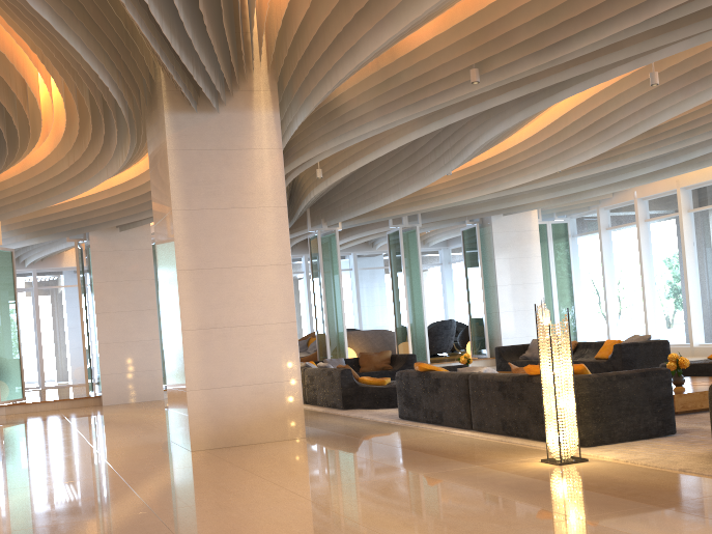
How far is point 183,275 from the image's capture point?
31.1 feet

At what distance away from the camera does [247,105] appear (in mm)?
9893

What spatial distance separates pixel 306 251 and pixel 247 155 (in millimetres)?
17839

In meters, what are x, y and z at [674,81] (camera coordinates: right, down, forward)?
(3.82, -2.22, 11.39)

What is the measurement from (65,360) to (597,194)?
15.0 m

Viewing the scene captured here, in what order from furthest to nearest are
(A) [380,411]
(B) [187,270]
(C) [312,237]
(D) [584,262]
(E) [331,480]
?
(D) [584,262], (C) [312,237], (A) [380,411], (B) [187,270], (E) [331,480]

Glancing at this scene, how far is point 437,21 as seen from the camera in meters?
9.15

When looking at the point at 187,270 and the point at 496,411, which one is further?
the point at 187,270

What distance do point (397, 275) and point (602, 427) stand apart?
14.3 meters

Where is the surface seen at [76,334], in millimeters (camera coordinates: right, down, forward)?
(-7880, 1893, 25525)

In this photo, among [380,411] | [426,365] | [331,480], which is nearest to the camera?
[331,480]

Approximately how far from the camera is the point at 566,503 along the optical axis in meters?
5.36

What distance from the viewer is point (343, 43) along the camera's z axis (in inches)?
329

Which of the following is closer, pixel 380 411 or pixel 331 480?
pixel 331 480

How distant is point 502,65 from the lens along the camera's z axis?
30.3ft

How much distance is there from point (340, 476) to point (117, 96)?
4399 mm

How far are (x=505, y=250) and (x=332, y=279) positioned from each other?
13.7 feet

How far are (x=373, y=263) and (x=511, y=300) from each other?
25.8ft

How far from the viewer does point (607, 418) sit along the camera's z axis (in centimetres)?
746

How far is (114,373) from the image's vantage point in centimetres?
1838

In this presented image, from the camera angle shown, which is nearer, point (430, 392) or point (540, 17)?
point (540, 17)

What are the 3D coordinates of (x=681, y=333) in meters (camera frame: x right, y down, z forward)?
(6.93, 1.43, 19.85)

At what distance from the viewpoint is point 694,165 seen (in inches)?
665
